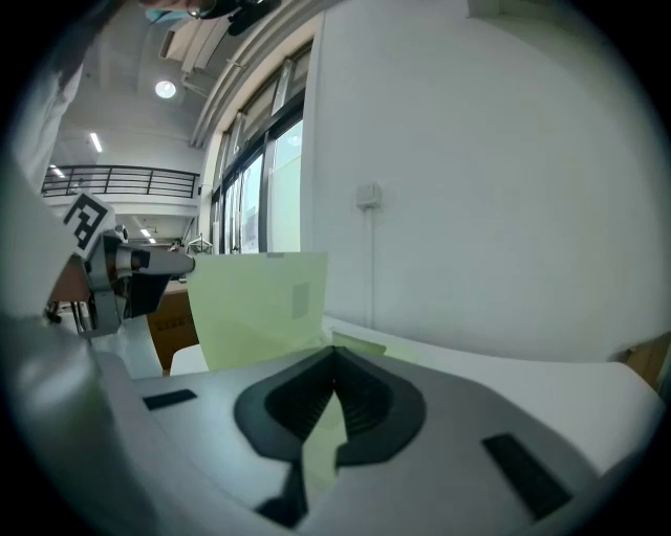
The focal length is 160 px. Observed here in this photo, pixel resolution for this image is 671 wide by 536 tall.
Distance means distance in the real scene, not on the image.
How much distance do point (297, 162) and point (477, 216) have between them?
149.2 centimetres

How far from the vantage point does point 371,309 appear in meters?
0.594

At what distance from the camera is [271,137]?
1495 millimetres

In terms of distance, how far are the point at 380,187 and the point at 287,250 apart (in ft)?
3.588

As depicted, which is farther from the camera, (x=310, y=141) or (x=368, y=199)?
(x=310, y=141)

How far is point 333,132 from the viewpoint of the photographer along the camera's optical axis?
639mm

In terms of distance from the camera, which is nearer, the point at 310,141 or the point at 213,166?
the point at 310,141

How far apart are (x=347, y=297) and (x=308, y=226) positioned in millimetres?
385

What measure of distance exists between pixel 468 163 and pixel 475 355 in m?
0.558

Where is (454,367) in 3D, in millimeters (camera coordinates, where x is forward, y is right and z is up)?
(282, 272, -234)

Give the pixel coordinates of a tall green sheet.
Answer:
(262, 309)

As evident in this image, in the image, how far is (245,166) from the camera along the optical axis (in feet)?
6.367

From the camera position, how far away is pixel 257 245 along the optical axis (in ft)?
5.688

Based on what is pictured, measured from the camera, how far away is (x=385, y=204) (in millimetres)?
540

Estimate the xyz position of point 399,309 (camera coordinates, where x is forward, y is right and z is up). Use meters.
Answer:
(0.527, 0.218, -0.146)

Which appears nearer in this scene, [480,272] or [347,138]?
[480,272]

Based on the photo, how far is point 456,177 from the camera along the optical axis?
0.384 meters

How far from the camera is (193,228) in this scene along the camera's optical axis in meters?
3.306
